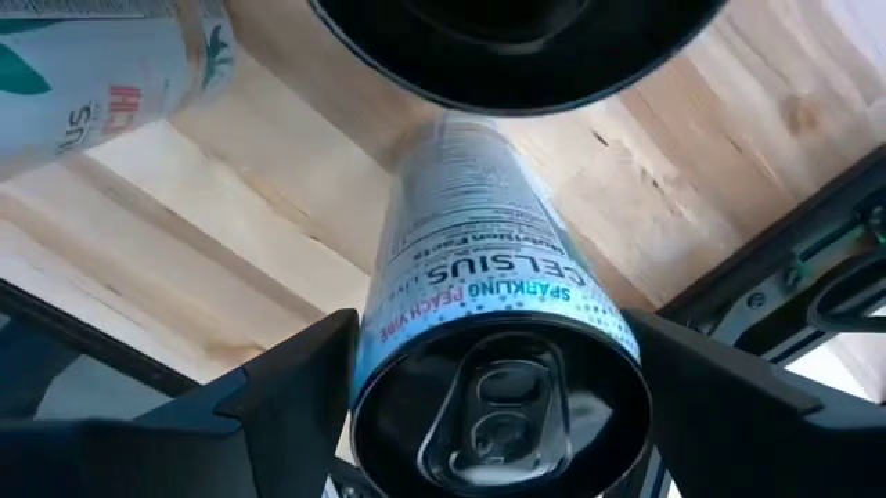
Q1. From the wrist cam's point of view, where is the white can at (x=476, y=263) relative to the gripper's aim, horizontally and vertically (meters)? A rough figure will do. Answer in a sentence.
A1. Jog 0.01 m left and 0.02 m up.

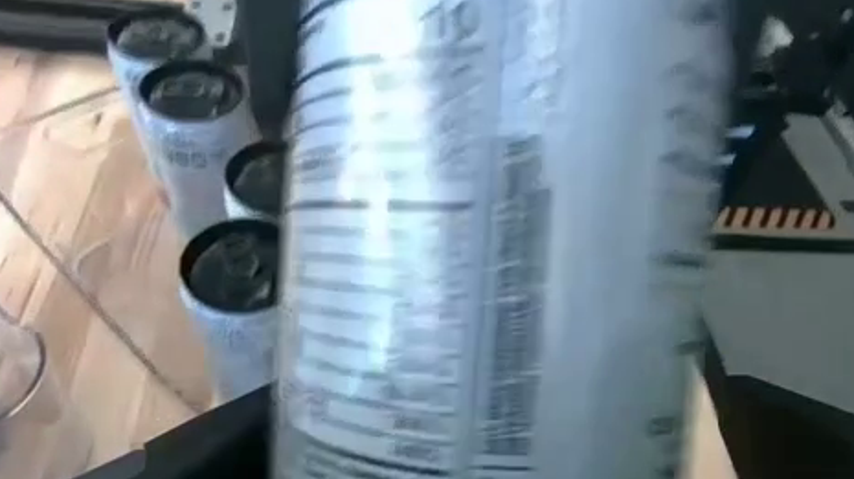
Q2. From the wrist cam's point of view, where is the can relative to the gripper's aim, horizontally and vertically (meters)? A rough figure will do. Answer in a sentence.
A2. Jog 0.01 m left and 0.04 m up.

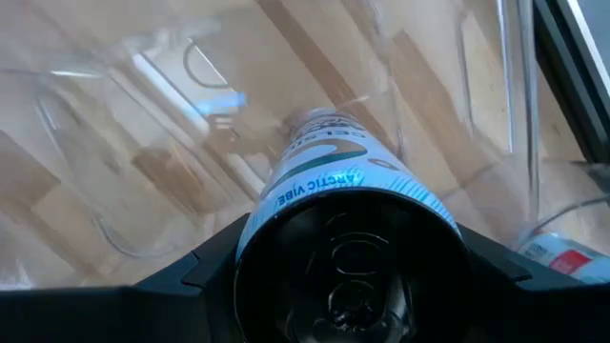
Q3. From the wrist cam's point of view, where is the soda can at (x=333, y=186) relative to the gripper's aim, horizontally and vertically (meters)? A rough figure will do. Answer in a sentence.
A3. Jog 0.01 m left and 0.03 m up.

